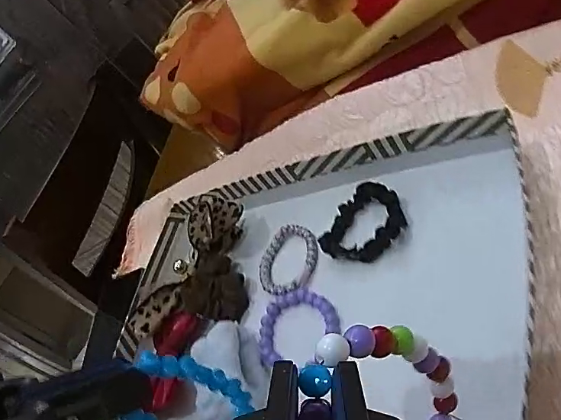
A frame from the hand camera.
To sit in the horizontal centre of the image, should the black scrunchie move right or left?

Left

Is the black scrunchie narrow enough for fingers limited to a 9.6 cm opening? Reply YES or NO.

YES

